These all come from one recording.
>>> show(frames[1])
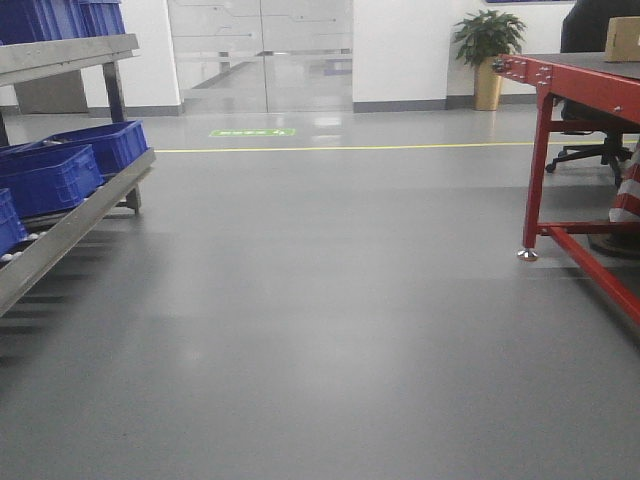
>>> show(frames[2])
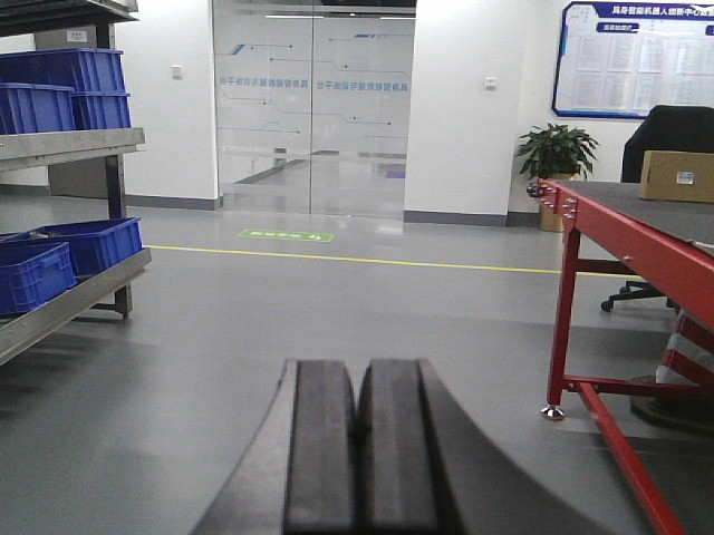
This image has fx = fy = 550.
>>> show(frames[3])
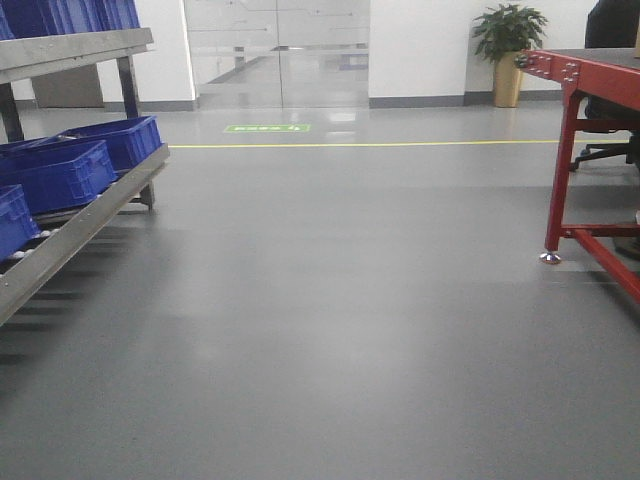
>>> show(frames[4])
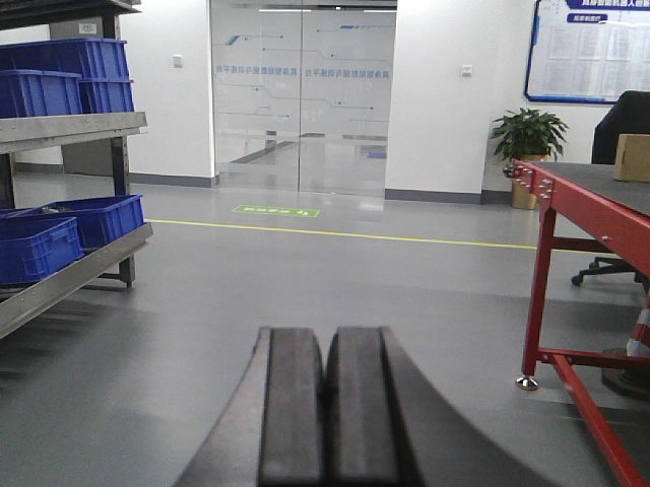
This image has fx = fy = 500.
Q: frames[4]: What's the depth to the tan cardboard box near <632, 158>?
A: about 1.63 meters
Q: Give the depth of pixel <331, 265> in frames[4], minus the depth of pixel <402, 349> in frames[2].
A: 0.63 meters
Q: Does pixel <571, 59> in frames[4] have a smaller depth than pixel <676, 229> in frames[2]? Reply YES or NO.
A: NO
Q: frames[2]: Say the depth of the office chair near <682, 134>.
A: about 2.76 meters
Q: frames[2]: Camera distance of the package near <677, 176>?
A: about 1.68 meters
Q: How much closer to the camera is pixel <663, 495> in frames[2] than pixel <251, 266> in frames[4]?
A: 1.43 meters
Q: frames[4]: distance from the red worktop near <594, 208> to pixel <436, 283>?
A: about 1.47 meters
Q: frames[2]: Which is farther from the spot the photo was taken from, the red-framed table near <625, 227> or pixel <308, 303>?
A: pixel <308, 303>
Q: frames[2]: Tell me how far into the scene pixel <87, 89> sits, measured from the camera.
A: about 2.00 meters
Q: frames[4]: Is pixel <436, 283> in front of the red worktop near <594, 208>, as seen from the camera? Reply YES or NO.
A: NO
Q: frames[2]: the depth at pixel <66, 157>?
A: about 1.82 meters
